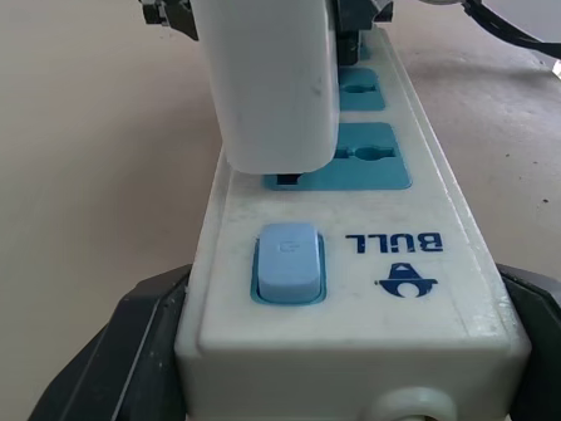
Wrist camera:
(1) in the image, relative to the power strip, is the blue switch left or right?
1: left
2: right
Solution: 1
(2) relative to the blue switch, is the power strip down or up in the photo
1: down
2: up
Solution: 1
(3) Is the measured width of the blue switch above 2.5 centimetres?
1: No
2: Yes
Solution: 1
